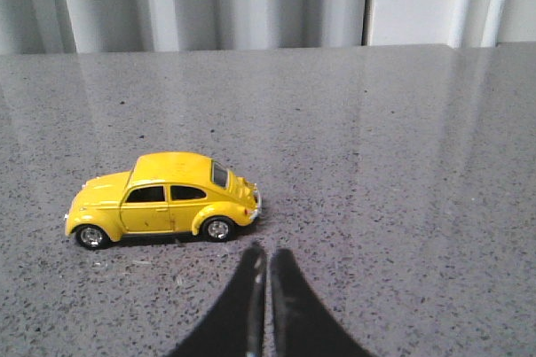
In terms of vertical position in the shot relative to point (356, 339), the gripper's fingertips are further up.
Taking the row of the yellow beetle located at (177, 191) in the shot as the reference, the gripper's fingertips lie below it.
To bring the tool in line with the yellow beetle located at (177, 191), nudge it left.
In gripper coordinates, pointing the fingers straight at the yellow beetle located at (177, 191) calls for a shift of 0.05 meters to the left and 0.03 meters down.
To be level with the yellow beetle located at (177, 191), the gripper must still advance 0.12 meters.
